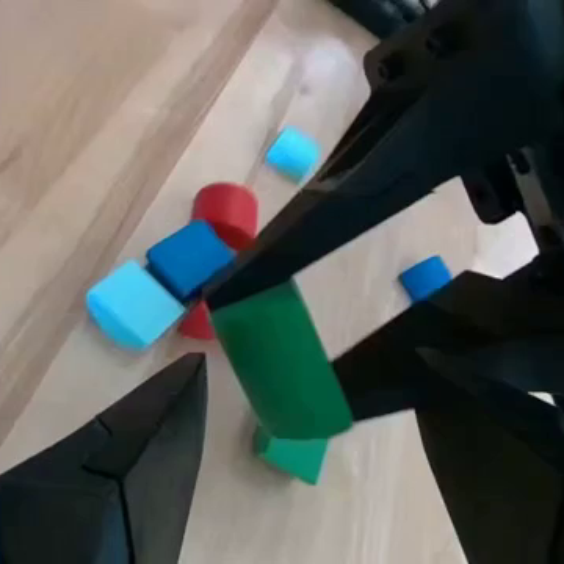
Question: If someone looked at this image through the back of the sheet, on which side of the red cylinder located at (226, 206) would they see the blue half-round block located at (135, 310), left or right?
Answer: right

Question: A speaker who always confuses left and right asks for 'the right one' of the red cylinder located at (226, 206) and the blue half-round block located at (135, 310) in this picture. Which do they actually want, the blue half-round block located at (135, 310) or the red cylinder located at (226, 206)?
Answer: the blue half-round block

Question: Subtracting the camera distance of the red cylinder located at (226, 206) from that of the green block located at (263, 328), is the result negative or positive?
Answer: negative

Question: Printing this photo line by line beginning at the top, would the red cylinder located at (226, 206) start printing earlier than the green block located at (263, 328)?
Answer: yes

